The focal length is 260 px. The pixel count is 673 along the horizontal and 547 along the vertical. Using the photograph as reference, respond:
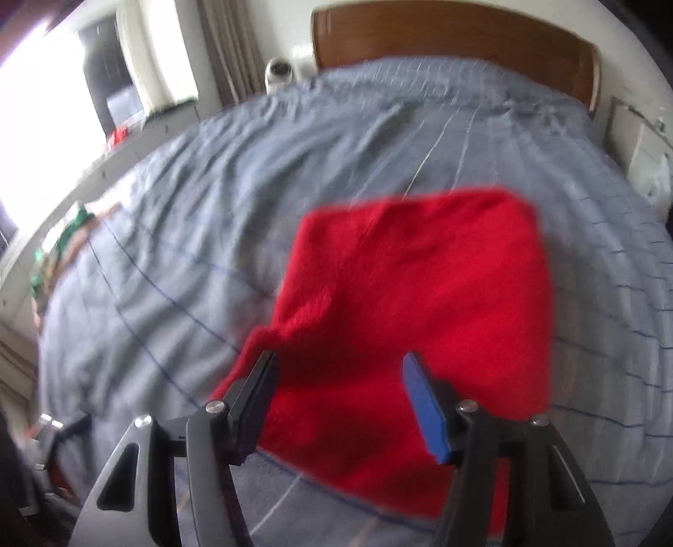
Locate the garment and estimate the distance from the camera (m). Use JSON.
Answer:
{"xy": [420, 286], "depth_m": 0.169}

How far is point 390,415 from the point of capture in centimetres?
12.8

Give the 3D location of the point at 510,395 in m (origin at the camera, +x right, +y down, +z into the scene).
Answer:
(0.094, 0.059, 0.111)

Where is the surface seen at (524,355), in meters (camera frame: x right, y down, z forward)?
(0.109, 0.040, 0.120)

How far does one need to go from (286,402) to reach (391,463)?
6.9 centimetres

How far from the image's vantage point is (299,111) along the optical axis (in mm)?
579

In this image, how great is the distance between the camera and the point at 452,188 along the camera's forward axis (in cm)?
27.2

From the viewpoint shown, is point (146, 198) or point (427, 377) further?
point (146, 198)

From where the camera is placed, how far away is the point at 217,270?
227 millimetres

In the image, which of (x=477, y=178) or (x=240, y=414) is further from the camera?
(x=477, y=178)

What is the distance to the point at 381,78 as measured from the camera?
82.9 centimetres

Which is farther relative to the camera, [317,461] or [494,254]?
[494,254]

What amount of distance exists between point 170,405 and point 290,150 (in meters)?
0.395

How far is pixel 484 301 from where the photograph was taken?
5.88 inches

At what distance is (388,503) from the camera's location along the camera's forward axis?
0.326ft

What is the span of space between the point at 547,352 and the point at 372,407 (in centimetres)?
11.3

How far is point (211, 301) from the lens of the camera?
20.5cm

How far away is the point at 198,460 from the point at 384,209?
8.27 inches
